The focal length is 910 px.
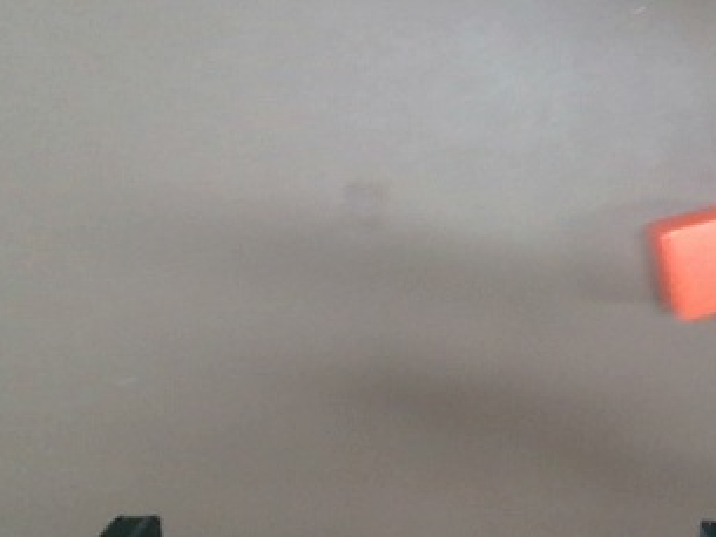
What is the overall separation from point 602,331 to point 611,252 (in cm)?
4.7

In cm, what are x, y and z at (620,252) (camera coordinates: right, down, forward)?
(15.0, -0.9, 50.6)

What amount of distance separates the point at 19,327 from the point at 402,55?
27.3cm

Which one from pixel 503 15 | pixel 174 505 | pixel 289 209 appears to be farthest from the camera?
pixel 174 505

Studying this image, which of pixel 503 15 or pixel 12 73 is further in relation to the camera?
pixel 12 73

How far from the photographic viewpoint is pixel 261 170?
1.739 ft

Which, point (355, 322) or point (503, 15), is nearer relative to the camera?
point (503, 15)

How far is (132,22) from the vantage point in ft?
1.74

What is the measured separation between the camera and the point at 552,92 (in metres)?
0.50

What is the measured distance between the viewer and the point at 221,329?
1.793 ft

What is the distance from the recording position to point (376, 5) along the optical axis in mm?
507

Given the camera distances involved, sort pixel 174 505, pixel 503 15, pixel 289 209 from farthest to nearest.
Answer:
1. pixel 174 505
2. pixel 289 209
3. pixel 503 15

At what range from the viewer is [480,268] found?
0.52 m

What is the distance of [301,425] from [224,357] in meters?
0.06

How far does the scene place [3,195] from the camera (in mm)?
554

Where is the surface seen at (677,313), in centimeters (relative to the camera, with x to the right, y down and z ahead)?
(16.7, 2.4, 46.4)

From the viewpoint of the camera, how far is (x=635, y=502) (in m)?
0.53

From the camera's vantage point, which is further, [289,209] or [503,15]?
[289,209]

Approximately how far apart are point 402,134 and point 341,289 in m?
0.10

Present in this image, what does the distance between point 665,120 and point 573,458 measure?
20.3 cm

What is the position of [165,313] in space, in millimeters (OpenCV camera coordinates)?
(-109, 25, 550)

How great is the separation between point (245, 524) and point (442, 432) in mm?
129

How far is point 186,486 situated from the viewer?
22.14 inches
